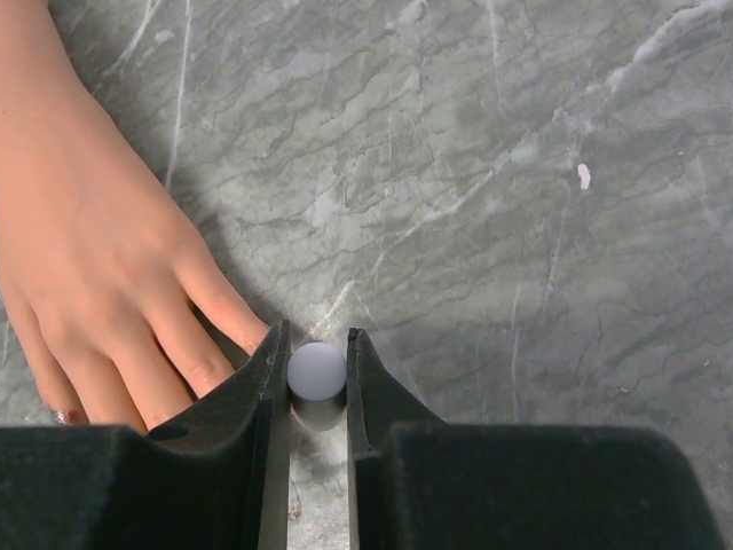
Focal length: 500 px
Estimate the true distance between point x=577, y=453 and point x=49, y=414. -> Looks like 9.3 inches.
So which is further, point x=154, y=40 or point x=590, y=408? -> Point x=154, y=40, it's more distant.
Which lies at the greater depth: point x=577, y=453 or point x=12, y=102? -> The more distant is point x=12, y=102.
